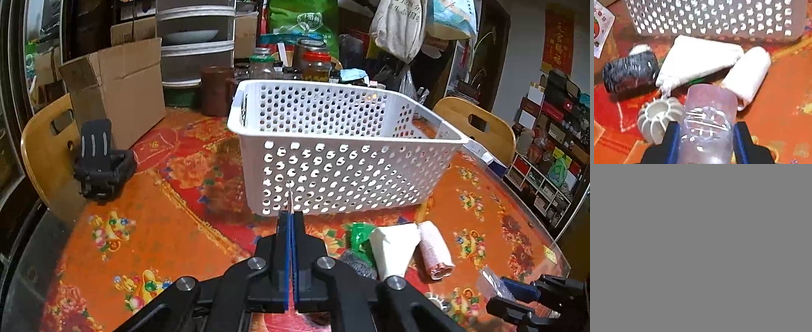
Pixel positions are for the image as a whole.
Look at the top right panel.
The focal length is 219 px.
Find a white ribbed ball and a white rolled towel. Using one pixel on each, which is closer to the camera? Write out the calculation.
White ribbed ball: at (660, 117), depth ≈ 16.8 cm
White rolled towel: at (750, 75), depth ≈ 20.2 cm
Comparison: 16.8 < 20.2
Closer to the camera: white ribbed ball
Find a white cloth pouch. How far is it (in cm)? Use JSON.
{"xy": [698, 59], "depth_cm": 22.9}
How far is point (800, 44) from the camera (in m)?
0.271
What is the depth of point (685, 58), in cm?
22.9
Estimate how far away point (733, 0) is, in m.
0.250
